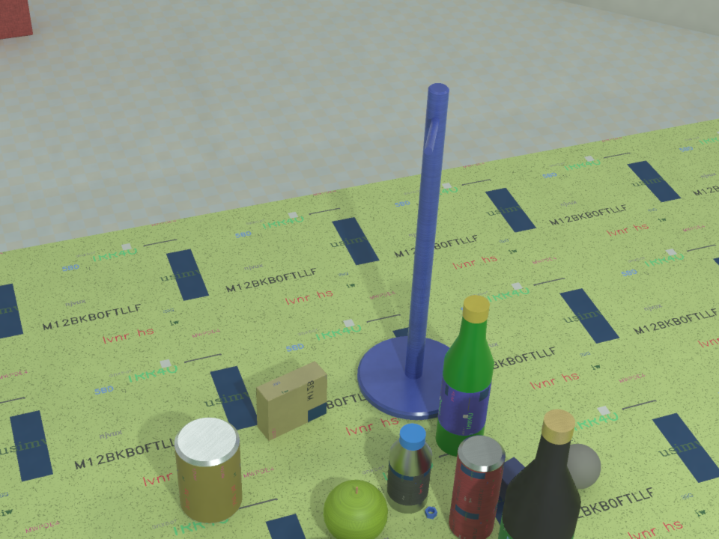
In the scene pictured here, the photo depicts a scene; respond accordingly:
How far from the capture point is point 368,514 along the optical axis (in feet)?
4.394

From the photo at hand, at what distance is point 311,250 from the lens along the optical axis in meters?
1.791

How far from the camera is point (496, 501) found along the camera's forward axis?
135.5 cm

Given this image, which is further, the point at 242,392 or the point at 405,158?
the point at 405,158

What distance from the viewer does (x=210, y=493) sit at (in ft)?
4.450

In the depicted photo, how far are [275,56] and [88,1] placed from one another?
78.7 centimetres

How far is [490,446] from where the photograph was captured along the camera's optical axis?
4.346ft

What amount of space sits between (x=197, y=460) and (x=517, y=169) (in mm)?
871

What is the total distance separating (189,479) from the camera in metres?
1.346

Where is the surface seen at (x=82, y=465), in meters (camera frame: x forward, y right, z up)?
(1.457, -0.341, -0.240)

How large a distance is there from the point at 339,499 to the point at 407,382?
25.9 cm

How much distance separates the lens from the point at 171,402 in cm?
154.2

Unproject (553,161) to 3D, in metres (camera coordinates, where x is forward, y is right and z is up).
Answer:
(1.994, 0.325, 0.182)

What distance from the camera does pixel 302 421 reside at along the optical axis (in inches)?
59.62

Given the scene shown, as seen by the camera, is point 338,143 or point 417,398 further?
point 338,143

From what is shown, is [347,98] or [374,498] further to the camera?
[347,98]

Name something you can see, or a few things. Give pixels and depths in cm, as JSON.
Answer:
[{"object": "bottle", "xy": [409, 470], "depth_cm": 136.6}]

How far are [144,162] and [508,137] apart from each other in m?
1.134
